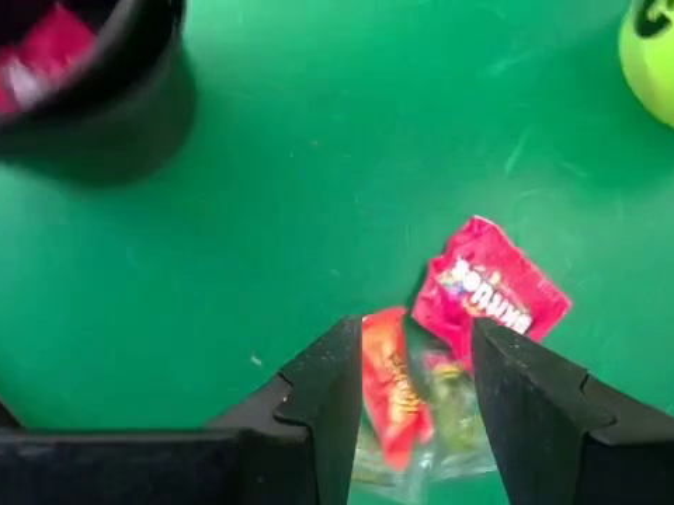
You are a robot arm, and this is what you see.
1. In this picture, how far from the camera is the pale wrapper near column 454, row 411?
A. 246 millimeters
B. 117 millimeters
A
2. In this picture, how far from the camera is the flat red packet near column 494, row 286?
A. 156 millimeters
B. 250 millimeters
B
3. In this picture, how far from the camera is the orange-red wrapper near column 391, row 386?
A. 116 millimeters
B. 165 millimeters
C. 234 millimeters
D. 82 millimeters
C
